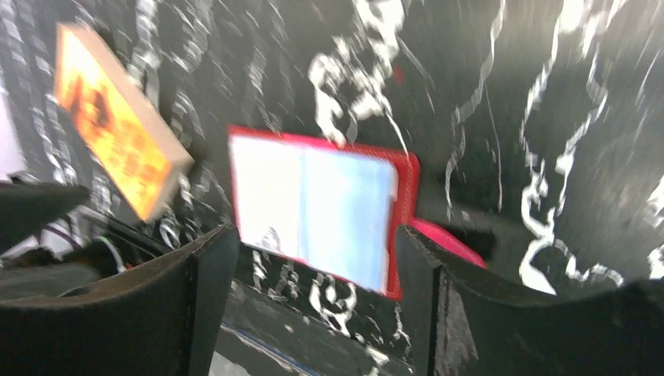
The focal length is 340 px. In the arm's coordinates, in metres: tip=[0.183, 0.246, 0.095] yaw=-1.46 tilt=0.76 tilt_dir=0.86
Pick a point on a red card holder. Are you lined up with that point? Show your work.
Red card holder: pixel (404, 160)
Where the gripper would land if it went straight down: (388, 182)
Gap right in the image ≈ 0.007 m
Gap up in the image ≈ 0.013 m
Image right, in the arm's axes = (cos(yaw), sin(yaw)) = (cos(-1.46), sin(-1.46)) = (0.111, -0.994)
Image up, in the arm's axes = (-sin(yaw), cos(yaw)) = (0.994, 0.111)
Move = gap right * image right + gap up * image up = 0.007 * (0.111, -0.994) + 0.013 * (0.994, 0.111) = (0.014, -0.006) m
Target = tip + move = (0.183, 0.246) + (0.014, -0.006) = (0.197, 0.240) m
Distance to move = sqrt(0.014^2 + (-0.006)^2) = 0.015 m
Lined up (within 0.02 m)? 0.015 < 0.02, so yes
